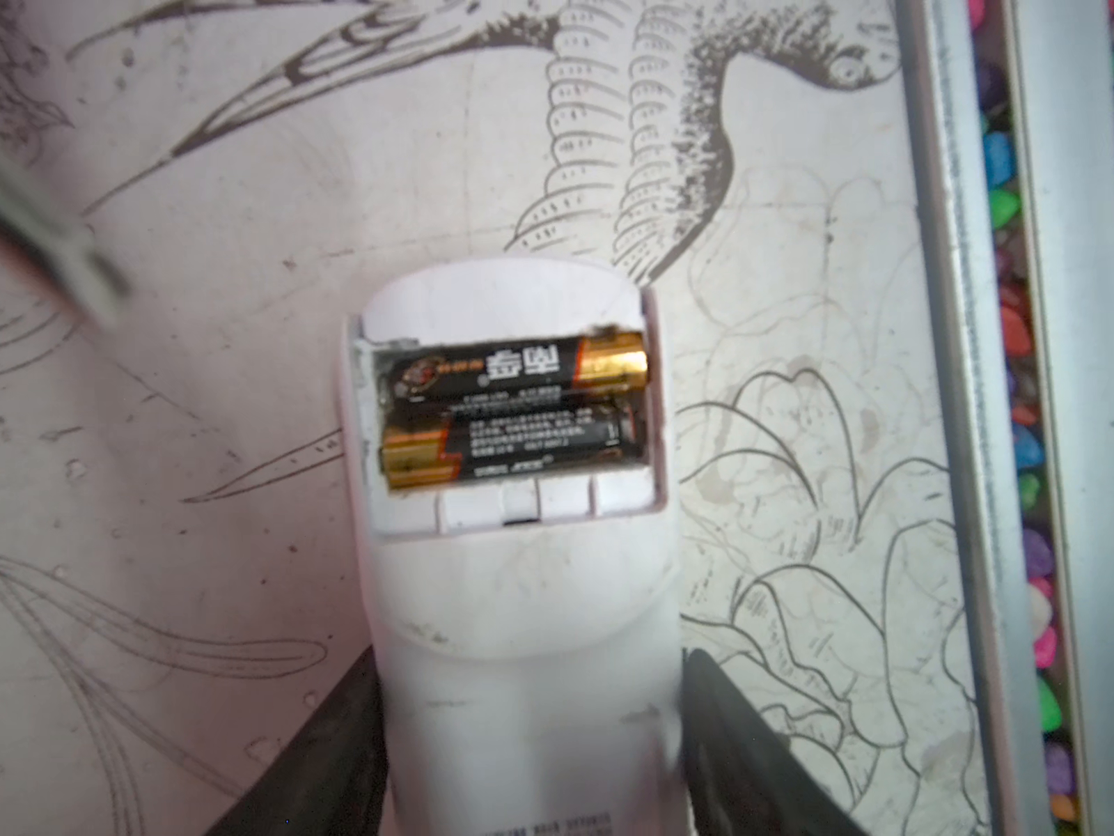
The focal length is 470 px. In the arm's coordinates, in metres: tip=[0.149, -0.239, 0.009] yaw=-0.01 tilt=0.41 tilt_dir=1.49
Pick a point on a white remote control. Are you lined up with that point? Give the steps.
White remote control: at (523, 615)
Going straight down, the gripper lands at: (532, 680)
Gap right in the picture ≈ -0.002 m
Gap up in the picture ≈ 0.021 m
Picture right, in the arm's axes = (cos(yaw), sin(yaw)) = (cos(-0.01), sin(-0.01)) = (1.000, -0.010)
Picture up, in the arm's axes = (-sin(yaw), cos(yaw)) = (0.010, 1.000)
Move = gap right × picture right + gap up × picture up = -0.002 × (1.000, -0.010) + 0.021 × (0.010, 1.000) = (-0.002, 0.021) m
Goal = tip + move = (0.149, -0.239) + (-0.002, 0.021) = (0.147, -0.218) m
Length of the move = √((-0.002)² + 0.021²) = 0.021 m
Lined up (within 0.02 m)? 0.021 ≥ 0.02, so no
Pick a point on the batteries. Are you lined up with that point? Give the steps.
Batteries: at (512, 413)
Going straight down, the gripper lands at: (532, 680)
Gap right in the picture ≈ -0.004 m
Gap up in the picture ≈ 0.052 m
Picture right, in the arm's axes = (cos(yaw), sin(yaw)) = (cos(-0.01), sin(-0.01)) = (1.000, -0.010)
Picture up, in the arm's axes = (-sin(yaw), cos(yaw)) = (0.010, 1.000)
Move = gap right × picture right + gap up × picture up = -0.004 × (1.000, -0.010) + 0.052 × (0.010, 1.000) = (-0.003, 0.052) m
Goal = tip + move = (0.149, -0.239) + (-0.003, 0.052) = (0.146, -0.187) m
Length of the move = √((-0.003)² + 0.052²) = 0.052 m
Lined up (within 0.02 m)? 0.052 ≥ 0.02, so no
